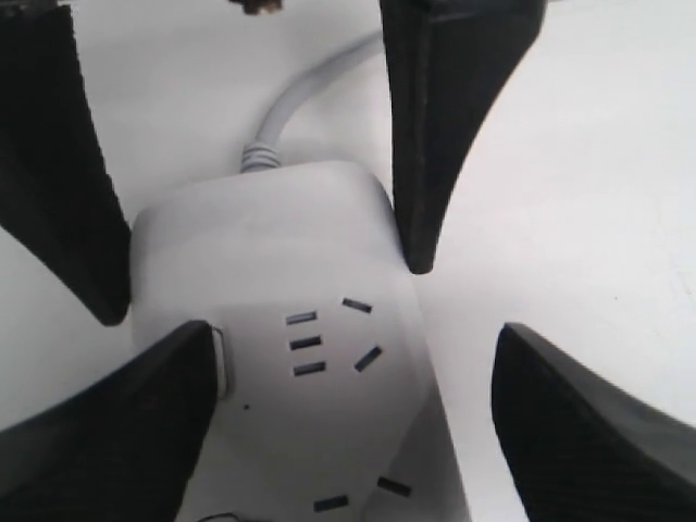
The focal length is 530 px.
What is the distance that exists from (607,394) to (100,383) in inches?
3.20

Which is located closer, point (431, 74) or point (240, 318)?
point (431, 74)

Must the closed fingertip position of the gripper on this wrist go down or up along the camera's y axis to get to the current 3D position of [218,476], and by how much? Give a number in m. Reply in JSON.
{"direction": "down", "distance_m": 0.020}

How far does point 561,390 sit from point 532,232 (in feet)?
0.306

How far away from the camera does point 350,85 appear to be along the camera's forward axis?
19.4cm

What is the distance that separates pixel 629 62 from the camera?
199 mm

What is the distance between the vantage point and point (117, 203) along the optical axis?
5.57 inches

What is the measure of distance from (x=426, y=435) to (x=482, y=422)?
0.035 m

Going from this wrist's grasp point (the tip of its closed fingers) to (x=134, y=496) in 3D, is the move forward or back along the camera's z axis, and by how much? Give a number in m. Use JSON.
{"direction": "back", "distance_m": 0.039}

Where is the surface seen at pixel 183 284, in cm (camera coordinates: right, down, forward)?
(-4.2, 1.2, 13.7)

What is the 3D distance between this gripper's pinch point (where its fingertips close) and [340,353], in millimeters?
12

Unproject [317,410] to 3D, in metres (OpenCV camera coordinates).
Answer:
(-0.007, 0.041, 0.126)

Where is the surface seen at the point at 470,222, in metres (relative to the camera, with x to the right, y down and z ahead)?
(0.040, -0.005, 0.174)

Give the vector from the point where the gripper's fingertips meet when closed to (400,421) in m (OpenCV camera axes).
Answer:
(0.011, 0.009, 0.006)

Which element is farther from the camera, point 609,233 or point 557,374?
point 609,233

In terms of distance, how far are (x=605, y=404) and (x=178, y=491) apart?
0.251 feet

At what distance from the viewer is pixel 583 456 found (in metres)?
0.080

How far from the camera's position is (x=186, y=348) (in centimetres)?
10.2

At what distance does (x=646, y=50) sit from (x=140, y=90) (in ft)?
0.609

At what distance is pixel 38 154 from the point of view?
107 millimetres

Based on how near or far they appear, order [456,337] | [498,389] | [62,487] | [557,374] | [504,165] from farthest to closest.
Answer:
[504,165] > [456,337] > [498,389] > [557,374] > [62,487]

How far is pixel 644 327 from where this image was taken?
16.3cm

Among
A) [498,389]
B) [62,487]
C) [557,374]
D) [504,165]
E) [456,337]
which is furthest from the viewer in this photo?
[504,165]

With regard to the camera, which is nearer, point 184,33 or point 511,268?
point 511,268

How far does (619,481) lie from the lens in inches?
2.74

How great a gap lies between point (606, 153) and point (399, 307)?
0.331ft

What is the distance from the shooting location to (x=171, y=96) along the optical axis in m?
0.191
